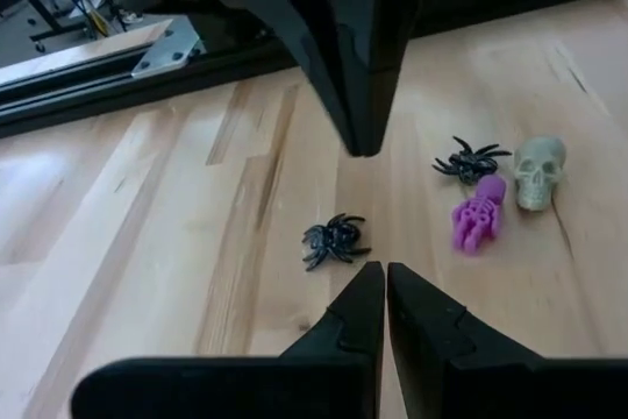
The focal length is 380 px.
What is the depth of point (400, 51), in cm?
14.6
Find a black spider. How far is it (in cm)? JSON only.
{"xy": [334, 238], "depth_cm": 16.7}
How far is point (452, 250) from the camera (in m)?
0.15
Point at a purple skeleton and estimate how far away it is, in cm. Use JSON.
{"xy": [478, 215], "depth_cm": 14.6}
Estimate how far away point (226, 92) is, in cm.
28.3
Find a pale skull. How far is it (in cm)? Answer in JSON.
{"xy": [540, 170], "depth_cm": 14.6}
